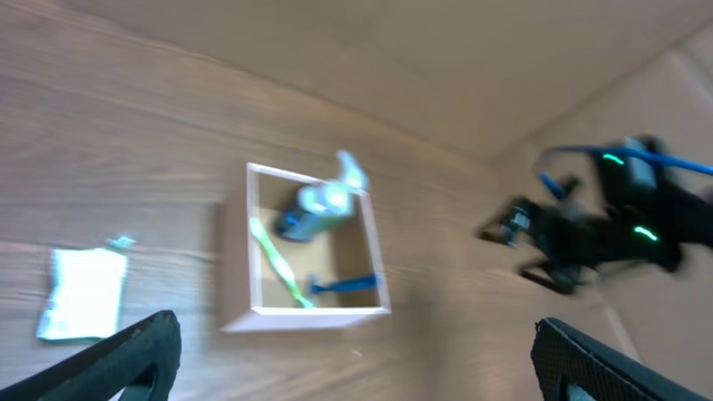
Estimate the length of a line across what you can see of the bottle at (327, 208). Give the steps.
Actual size ~ 6.9 cm
Opposite edges: (306, 185), (340, 221)
Size in the image = sqrt((340 - 306)**2 + (221 - 185)**2) = 50 px
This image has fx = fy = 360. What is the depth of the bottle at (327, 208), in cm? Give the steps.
Distance from the camera = focal length * actual size / size in the image = 360 * 6.9 / 50 = 49.7 cm
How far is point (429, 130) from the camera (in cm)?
95.2
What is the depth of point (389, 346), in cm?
58.4
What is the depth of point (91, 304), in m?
0.352
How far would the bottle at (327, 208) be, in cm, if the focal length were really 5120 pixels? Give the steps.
Distance from the camera = focal length * actual size / size in the image = 5120 * 6.9 / 50 = 706.6 cm
